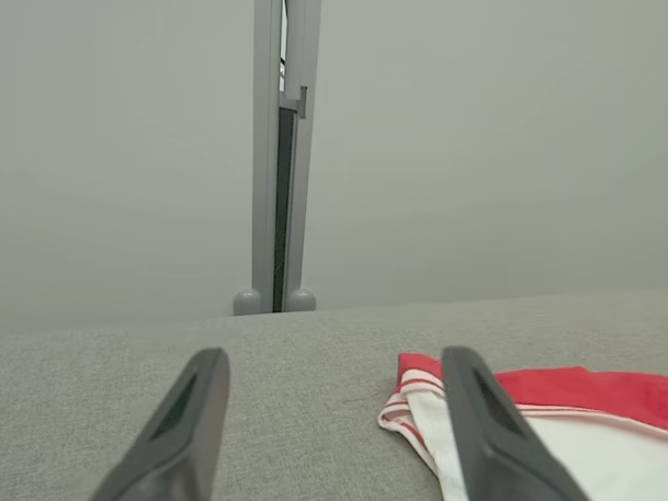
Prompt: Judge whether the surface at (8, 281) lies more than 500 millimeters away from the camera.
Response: yes

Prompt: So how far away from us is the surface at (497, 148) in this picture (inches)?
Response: about 30.0 inches

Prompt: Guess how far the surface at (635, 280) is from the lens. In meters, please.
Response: about 0.930 meters

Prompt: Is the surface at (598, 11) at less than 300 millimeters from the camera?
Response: no

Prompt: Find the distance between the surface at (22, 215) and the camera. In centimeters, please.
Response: about 62.7 centimeters

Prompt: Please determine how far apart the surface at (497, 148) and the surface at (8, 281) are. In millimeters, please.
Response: about 652 millimeters

